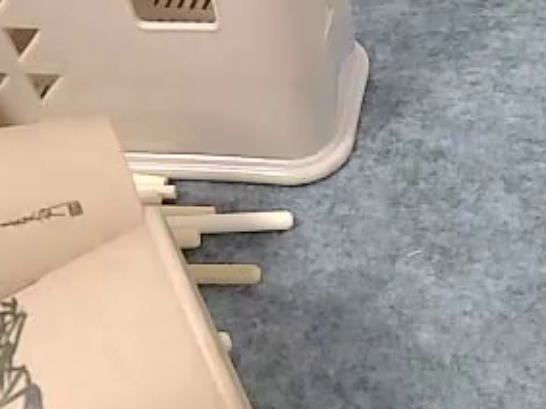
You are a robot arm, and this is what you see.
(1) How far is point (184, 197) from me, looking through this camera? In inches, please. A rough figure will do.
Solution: 11 inches
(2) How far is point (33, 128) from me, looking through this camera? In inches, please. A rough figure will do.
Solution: 8 inches
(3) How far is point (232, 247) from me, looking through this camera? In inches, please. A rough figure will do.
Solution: 10 inches
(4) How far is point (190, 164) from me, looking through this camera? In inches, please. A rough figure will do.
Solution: 11 inches
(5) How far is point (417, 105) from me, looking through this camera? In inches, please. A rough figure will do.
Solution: 11 inches
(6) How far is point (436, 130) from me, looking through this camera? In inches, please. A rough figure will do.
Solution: 11 inches
